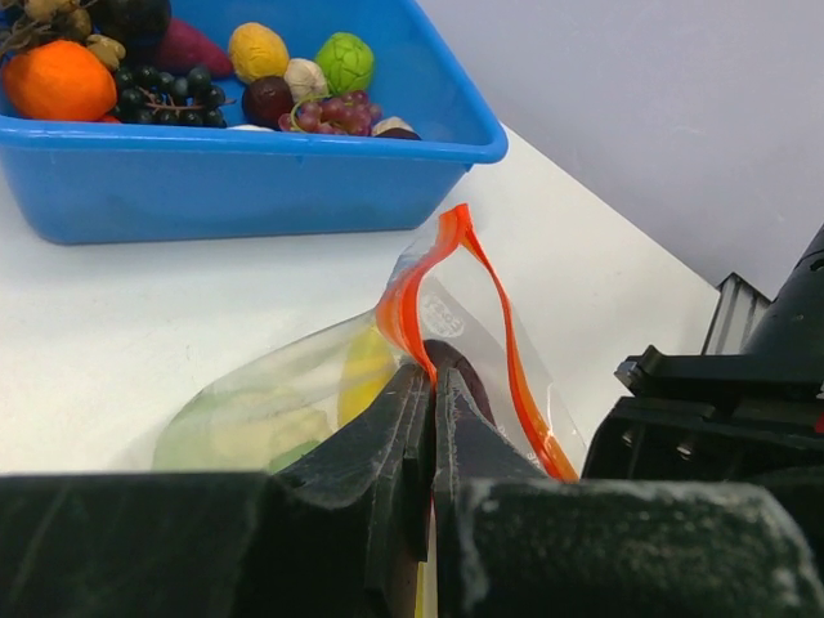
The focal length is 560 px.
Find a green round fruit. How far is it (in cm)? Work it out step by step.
Location: (344, 57)
Edge pixels: (325, 74), (371, 51)
Span in pixels = √((371 − 325)² + (74 − 51)²) = 51 px
True span ≈ 5.6 cm
Distance = focal length × true span / span in pixels = 560 × 5.6 / 51 = 61.5 cm
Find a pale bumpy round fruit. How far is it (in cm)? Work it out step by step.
Location: (258, 48)
Edge pixels: (231, 58), (285, 44)
Span in pixels = √((285 − 231)² + (58 − 44)²) = 56 px
True span ≈ 5.5 cm
Distance = focal length × true span / span in pixels = 560 × 5.5 / 56 = 55.0 cm
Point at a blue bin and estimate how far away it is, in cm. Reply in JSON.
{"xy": [113, 183], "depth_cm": 35.7}
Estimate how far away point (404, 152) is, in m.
0.425
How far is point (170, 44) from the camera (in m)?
0.513
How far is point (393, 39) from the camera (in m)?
0.596
